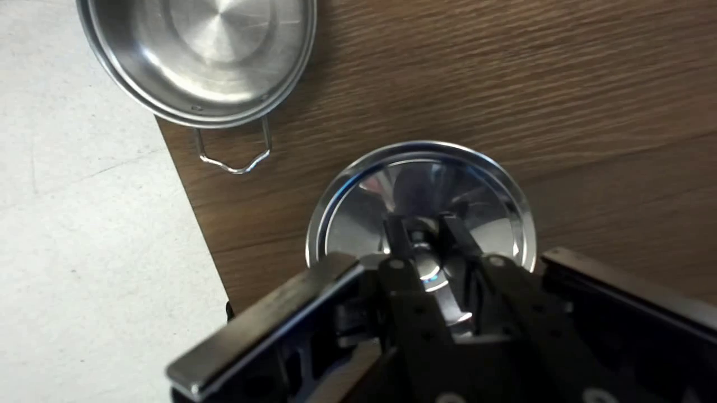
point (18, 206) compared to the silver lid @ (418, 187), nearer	the silver lid @ (418, 187)
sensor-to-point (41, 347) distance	113.3 centimetres
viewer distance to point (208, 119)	18.5 centimetres
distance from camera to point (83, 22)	17.1 centimetres
